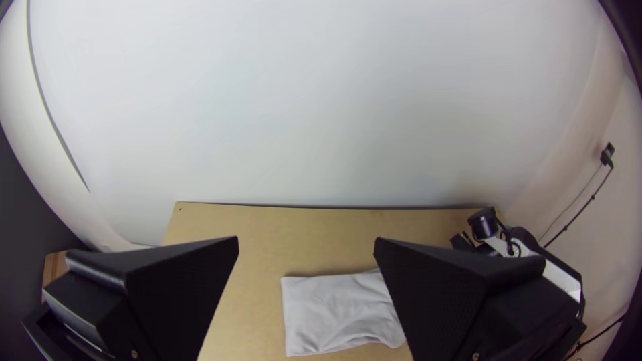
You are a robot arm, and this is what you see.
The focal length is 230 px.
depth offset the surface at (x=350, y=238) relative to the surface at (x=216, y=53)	0.25 m
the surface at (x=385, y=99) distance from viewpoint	0.44 m
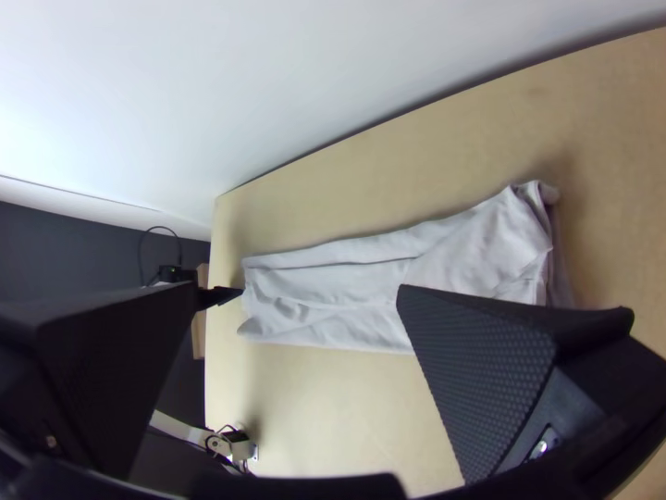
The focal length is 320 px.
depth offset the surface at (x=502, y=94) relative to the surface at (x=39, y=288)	-0.84 m
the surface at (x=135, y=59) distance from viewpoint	0.32 m
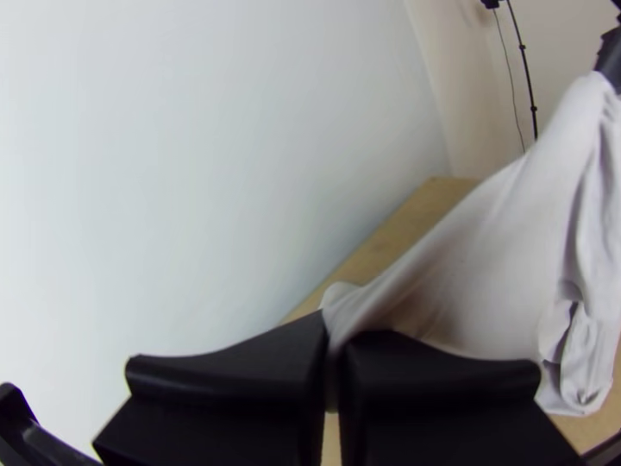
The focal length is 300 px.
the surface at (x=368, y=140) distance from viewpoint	0.66 m
